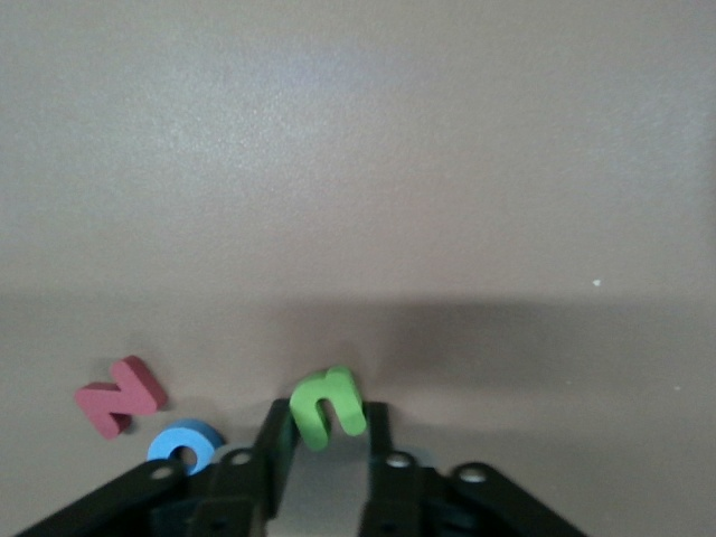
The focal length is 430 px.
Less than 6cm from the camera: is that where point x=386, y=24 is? no
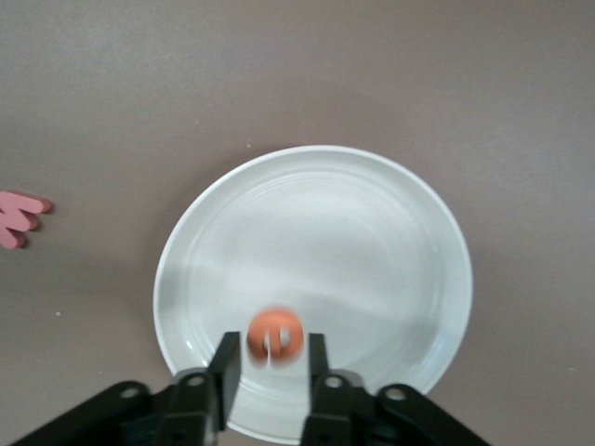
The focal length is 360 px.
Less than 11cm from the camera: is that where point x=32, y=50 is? no
